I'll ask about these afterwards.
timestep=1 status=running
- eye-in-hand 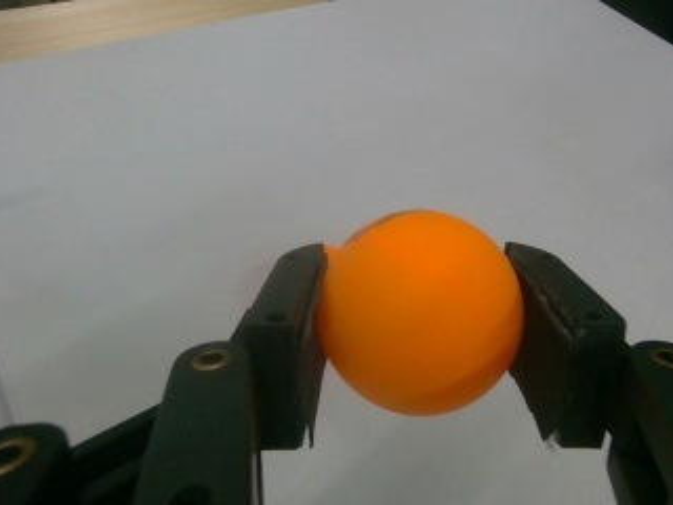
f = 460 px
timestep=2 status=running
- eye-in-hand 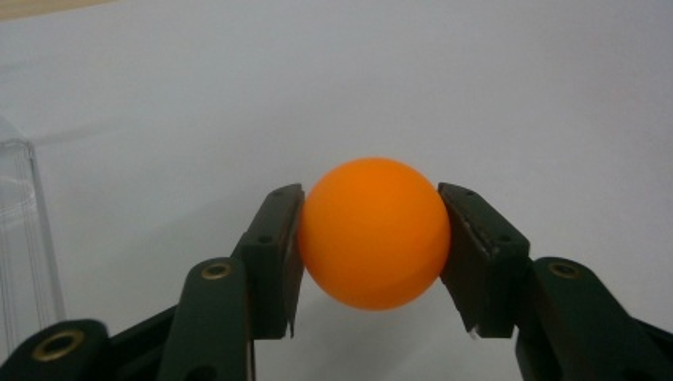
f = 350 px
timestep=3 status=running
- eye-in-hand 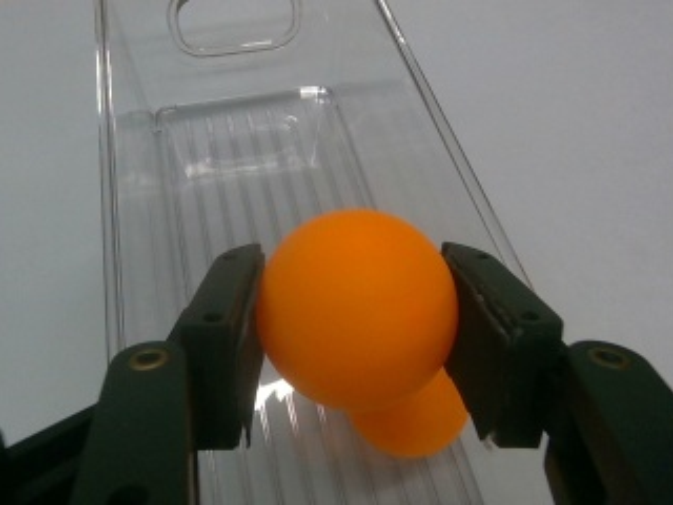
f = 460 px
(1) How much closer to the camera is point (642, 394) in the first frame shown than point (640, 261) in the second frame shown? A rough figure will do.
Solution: 12 cm.
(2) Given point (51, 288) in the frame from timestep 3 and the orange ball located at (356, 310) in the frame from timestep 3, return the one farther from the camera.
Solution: Point (51, 288) in the frame from timestep 3.
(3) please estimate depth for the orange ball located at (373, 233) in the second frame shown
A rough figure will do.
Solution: 7 cm.
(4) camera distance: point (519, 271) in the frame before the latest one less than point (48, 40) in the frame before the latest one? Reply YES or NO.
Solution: YES.
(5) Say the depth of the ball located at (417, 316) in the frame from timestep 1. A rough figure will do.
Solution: 7 cm.
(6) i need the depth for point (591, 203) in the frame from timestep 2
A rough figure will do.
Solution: 19 cm.
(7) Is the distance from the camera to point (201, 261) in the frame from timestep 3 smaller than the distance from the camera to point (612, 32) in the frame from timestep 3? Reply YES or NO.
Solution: YES.
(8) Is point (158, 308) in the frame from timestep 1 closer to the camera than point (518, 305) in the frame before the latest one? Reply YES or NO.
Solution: NO.
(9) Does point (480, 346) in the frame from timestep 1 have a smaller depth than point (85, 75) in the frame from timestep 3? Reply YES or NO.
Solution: YES.
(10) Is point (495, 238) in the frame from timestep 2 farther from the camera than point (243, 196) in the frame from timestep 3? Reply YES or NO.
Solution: NO.
